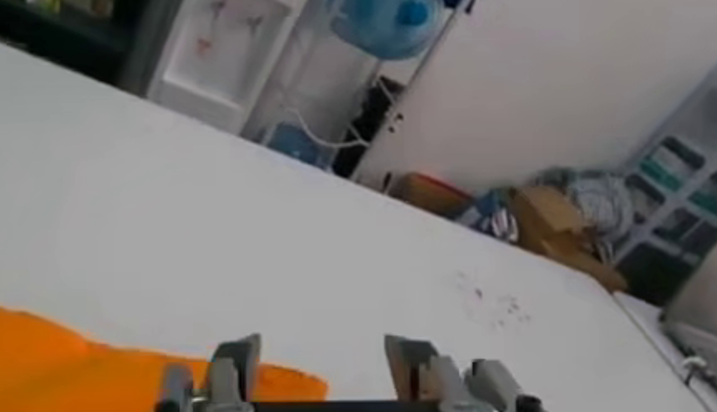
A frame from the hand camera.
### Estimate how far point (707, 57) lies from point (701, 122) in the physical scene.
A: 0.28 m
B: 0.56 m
A

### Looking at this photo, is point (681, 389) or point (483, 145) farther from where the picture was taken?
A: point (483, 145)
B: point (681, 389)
A

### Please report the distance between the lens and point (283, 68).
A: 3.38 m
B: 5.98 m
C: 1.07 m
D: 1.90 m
D

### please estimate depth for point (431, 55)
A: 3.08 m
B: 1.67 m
B

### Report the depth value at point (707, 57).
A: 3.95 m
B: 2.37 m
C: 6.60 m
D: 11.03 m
B

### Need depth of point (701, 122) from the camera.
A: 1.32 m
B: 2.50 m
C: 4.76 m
B

